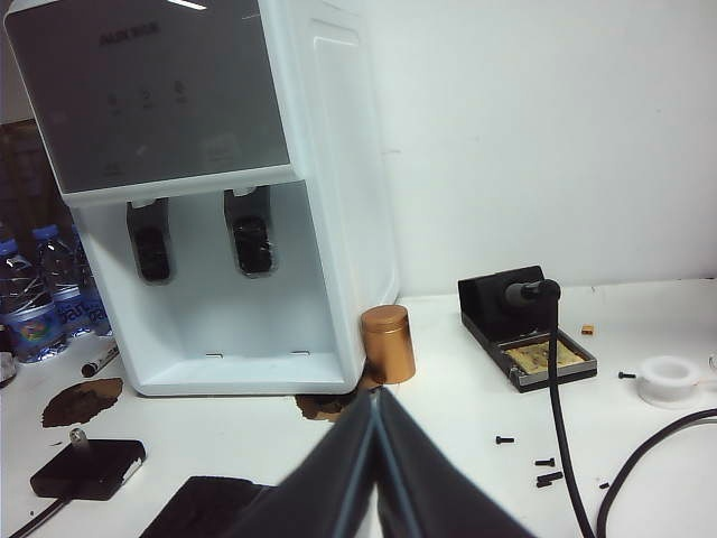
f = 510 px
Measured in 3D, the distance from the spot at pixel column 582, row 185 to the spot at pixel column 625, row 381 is 9.8 in.
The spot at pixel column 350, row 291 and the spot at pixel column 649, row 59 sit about 15.8 in from each other.
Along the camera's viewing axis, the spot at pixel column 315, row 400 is 19.0 in out.
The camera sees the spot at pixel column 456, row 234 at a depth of 25.6 in.
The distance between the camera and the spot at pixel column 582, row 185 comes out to 23.5 in.
